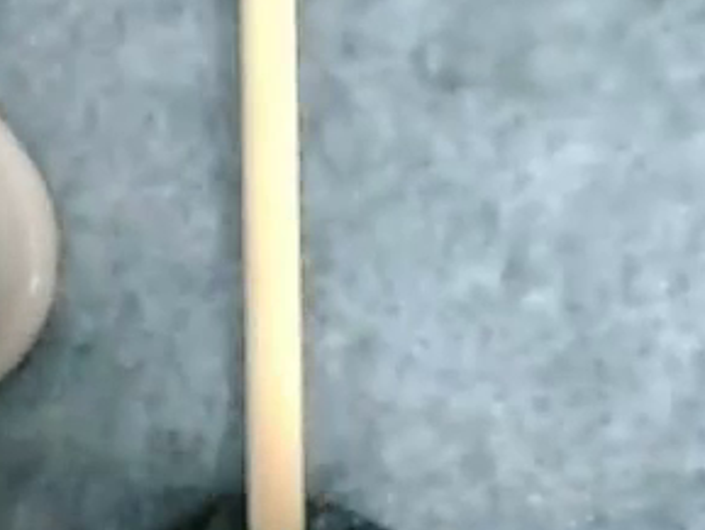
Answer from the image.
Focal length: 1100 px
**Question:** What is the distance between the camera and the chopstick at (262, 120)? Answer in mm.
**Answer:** 139 mm

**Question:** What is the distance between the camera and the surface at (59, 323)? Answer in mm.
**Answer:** 152 mm

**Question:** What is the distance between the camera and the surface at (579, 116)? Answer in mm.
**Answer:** 139 mm

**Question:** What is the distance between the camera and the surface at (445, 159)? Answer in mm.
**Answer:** 143 mm

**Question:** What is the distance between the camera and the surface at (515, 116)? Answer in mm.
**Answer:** 141 mm

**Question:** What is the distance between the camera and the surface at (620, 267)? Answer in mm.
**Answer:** 139 mm

